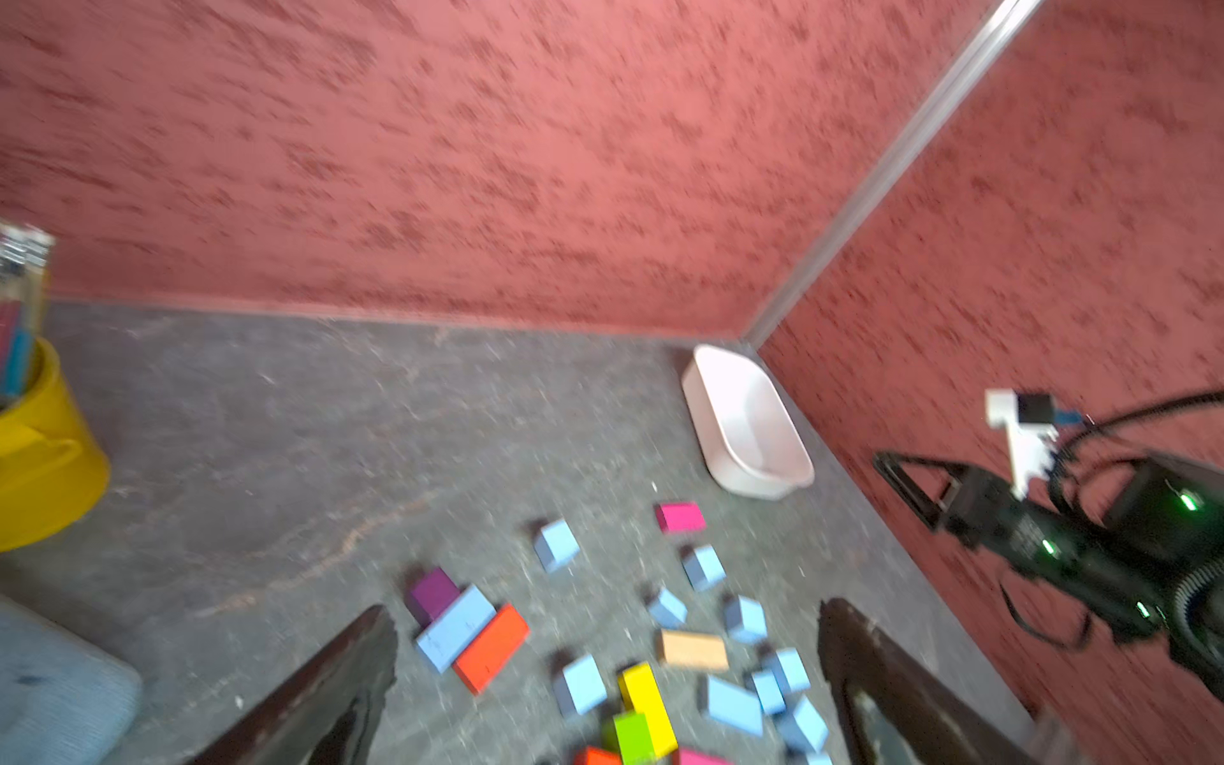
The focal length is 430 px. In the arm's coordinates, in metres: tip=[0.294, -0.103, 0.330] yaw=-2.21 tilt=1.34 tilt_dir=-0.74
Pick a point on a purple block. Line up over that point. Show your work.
Purple block: at (431, 593)
Spot straight below the gripper: below the picture
Error right in the picture ~ -0.027 m
Error up in the picture ~ 0.120 m
Picture right, in the arm's axes = (cos(yaw), sin(yaw)) = (cos(-2.21), sin(-2.21)) = (-0.597, -0.803)
Picture up, in the arm's axes = (-sin(yaw), cos(yaw)) = (0.803, -0.597)
Move = error right * picture right + error up * picture up = -0.027 * (-0.597, -0.803) + 0.120 * (0.803, -0.597) = (0.112, -0.050) m
Target = tip + move = (0.294, -0.103) + (0.112, -0.050) = (0.406, -0.153) m
Length of the move = sqrt(0.112**2 + (-0.050)**2) = 0.123 m
Lined up before moving (within 0.02 m)? 0.123 >= 0.02, so no
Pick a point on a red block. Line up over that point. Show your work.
Red block: at (493, 647)
Spot straight below the gripper: below the picture
Error right in the picture ~ 0.035 m
Error up in the picture ~ 0.094 m
Picture right, in the arm's axes = (cos(yaw), sin(yaw)) = (cos(-2.21), sin(-2.21)) = (-0.597, -0.803)
Picture up, in the arm's axes = (-sin(yaw), cos(yaw)) = (0.803, -0.597)
Move = error right * picture right + error up * picture up = 0.035 * (-0.597, -0.803) + 0.094 * (0.803, -0.597) = (0.055, -0.084) m
Target = tip + move = (0.294, -0.103) + (0.055, -0.084) = (0.349, -0.187) m
Length of the move = sqrt(0.055**2 + (-0.084)**2) = 0.100 m
Lined up before moving (within 0.02 m)? 0.100 >= 0.02, so no
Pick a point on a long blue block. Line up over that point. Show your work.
Long blue block: at (455, 628)
Spot straight below the gripper: below the picture
Error right in the picture ~ 0.000 m
Error up in the picture ~ 0.104 m
Picture right, in the arm's axes = (cos(yaw), sin(yaw)) = (cos(-2.21), sin(-2.21)) = (-0.597, -0.803)
Picture up, in the arm's axes = (-sin(yaw), cos(yaw)) = (0.803, -0.597)
Move = error right * picture right + error up * picture up = 0.000 * (-0.597, -0.803) + 0.104 * (0.803, -0.597) = (0.084, -0.062) m
Target = tip + move = (0.294, -0.103) + (0.084, -0.062) = (0.378, -0.165) m
Length of the move = sqrt(0.084**2 + (-0.062)**2) = 0.104 m
Lined up before moving (within 0.02 m)? 0.104 >= 0.02, so no
